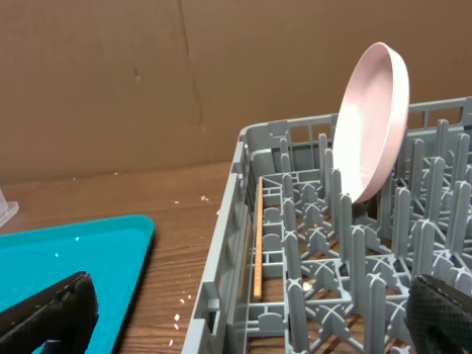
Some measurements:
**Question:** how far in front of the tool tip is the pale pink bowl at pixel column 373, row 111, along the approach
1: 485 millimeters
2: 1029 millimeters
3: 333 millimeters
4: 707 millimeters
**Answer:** 3

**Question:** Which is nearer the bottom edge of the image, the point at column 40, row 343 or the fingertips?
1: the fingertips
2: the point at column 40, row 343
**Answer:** 2

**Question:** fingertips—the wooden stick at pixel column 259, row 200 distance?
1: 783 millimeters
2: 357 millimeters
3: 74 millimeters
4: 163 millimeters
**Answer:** 2

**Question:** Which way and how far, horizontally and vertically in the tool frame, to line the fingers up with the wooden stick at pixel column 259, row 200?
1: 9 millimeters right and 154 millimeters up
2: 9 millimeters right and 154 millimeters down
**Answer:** 2

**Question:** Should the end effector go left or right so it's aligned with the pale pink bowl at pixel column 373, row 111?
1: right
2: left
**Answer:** 1

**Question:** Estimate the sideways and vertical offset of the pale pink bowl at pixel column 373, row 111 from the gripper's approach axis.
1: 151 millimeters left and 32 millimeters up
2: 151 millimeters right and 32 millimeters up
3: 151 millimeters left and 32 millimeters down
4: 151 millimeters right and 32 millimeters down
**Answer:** 4

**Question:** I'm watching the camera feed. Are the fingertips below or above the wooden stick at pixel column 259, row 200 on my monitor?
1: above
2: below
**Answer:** 2

